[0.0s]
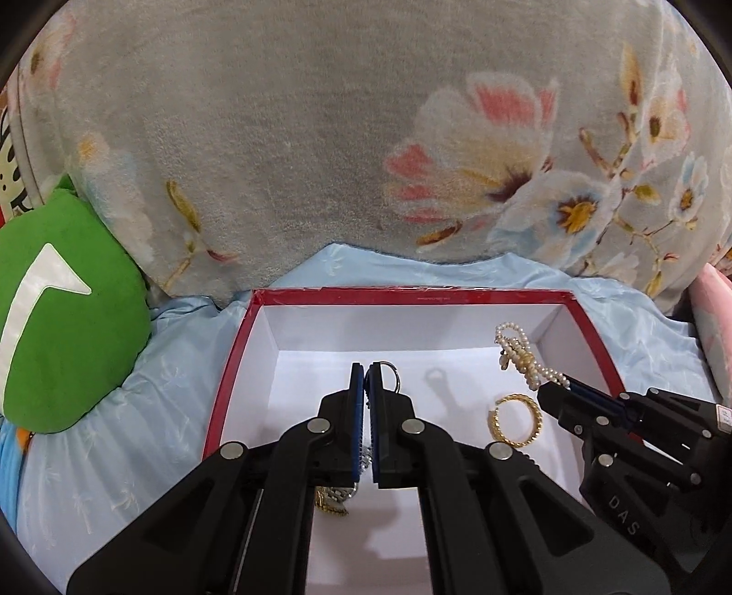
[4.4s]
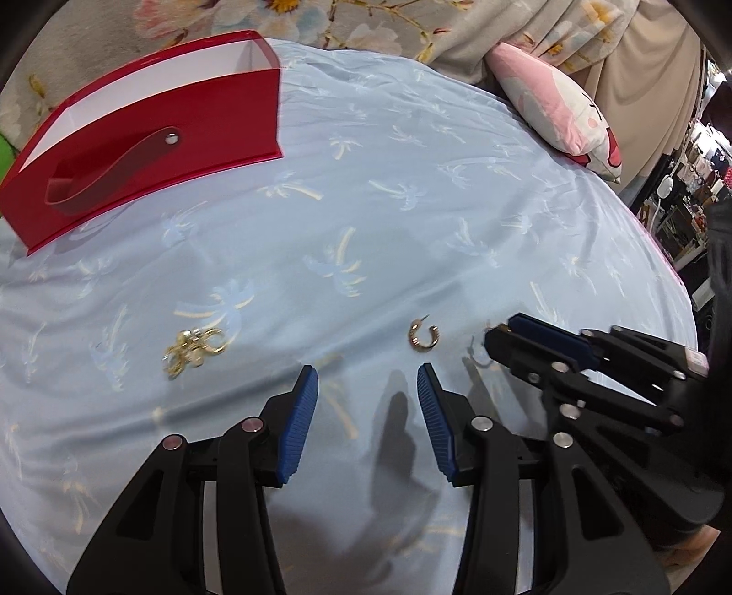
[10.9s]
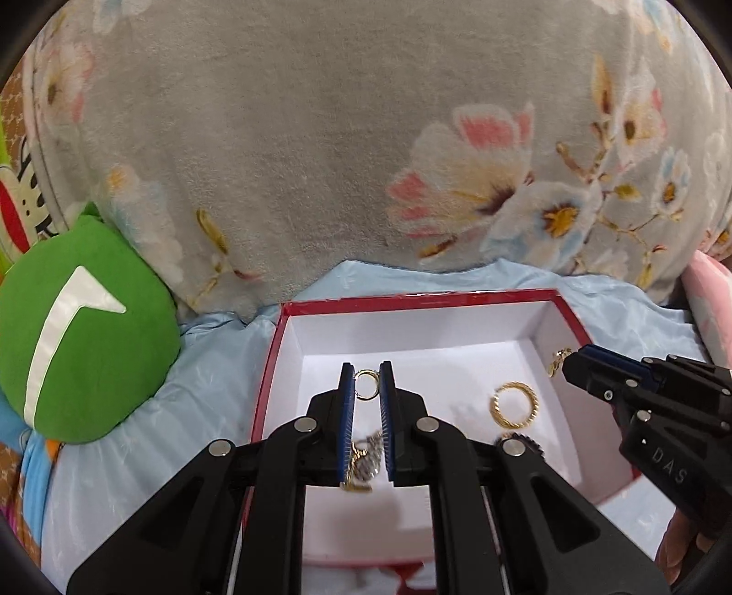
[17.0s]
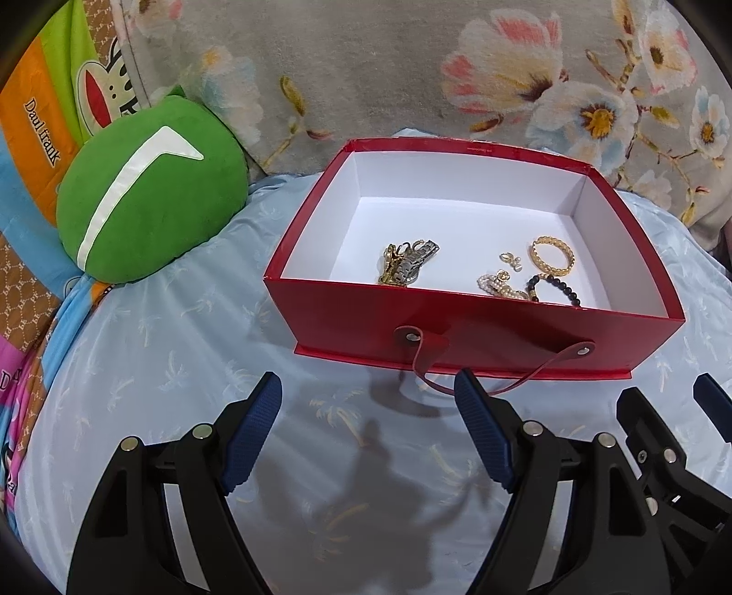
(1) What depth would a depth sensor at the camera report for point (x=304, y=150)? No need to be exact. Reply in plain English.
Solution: Depth: 416 millimeters.
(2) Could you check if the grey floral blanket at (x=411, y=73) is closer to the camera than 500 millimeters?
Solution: Yes.
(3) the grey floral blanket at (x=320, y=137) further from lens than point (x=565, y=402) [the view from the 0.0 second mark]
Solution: Yes.
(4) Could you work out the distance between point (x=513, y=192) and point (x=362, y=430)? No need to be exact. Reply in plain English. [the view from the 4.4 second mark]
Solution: That's roughly 295 millimeters.
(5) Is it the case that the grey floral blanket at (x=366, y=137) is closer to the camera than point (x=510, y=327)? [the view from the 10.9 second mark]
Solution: Yes.
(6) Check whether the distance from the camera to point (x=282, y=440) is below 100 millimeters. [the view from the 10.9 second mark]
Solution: Yes.
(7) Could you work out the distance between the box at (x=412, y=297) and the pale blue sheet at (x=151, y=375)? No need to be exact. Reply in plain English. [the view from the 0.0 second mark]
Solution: Somewhere around 304 millimeters.
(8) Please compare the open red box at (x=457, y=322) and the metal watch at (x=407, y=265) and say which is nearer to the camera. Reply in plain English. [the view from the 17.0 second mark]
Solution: Going with the open red box.
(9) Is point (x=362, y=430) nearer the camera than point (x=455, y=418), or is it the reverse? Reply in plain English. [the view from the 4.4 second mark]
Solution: Point (x=455, y=418), I think.
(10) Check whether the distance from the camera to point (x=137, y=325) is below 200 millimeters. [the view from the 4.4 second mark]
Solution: Yes.
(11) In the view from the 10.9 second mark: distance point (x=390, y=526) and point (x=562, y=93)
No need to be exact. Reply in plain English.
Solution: approx 484 millimeters
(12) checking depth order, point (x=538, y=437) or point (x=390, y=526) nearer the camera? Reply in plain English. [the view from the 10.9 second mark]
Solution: Point (x=390, y=526) is closer.
